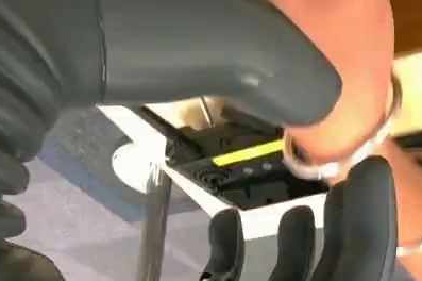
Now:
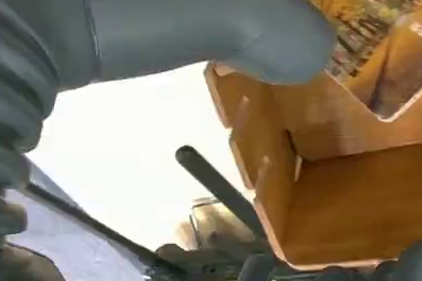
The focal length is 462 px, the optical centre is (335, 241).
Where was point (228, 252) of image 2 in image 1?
[240, 123]
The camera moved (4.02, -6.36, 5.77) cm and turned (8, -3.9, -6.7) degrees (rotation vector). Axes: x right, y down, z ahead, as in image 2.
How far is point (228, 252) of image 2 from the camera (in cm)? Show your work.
Same point in image 1: (240, 123)
Lens distortion: small
With the camera's turn undone = (240, 123) rotated by (-8, 3.9, 6.7) degrees = (285, 183)
Disparity in y = 183 − 252 = -69 px
Pixels from centre = 183 − 241 = -58 px
Depth = (focal length × move down − pixels from centre × move ahead) ÷ disparity = (462 × (-6.36) − (-58) × 5.77) ÷ (-69) = (-2938.32 − (-334.66)) ÷ (-69) = -2603.66 ÷ (-69) = 37.7 cm
